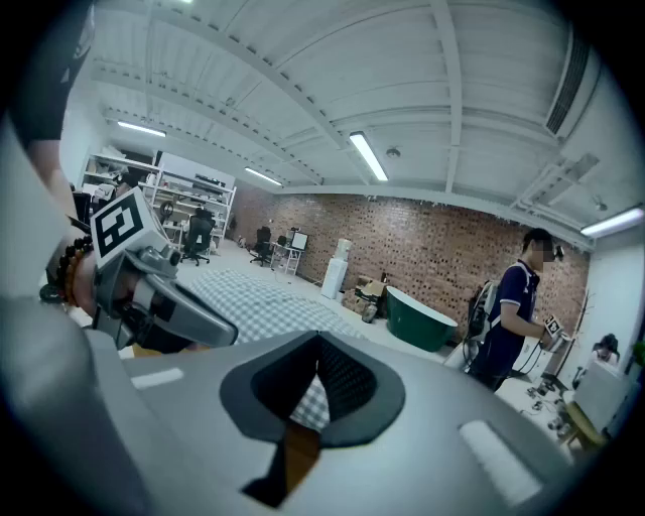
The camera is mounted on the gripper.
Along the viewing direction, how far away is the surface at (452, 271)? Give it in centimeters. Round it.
228cm
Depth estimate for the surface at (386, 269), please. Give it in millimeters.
2916mm
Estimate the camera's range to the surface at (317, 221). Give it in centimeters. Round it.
401cm
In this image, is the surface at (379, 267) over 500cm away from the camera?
No
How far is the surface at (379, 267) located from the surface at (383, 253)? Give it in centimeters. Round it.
30cm
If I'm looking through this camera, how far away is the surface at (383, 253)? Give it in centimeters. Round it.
300cm
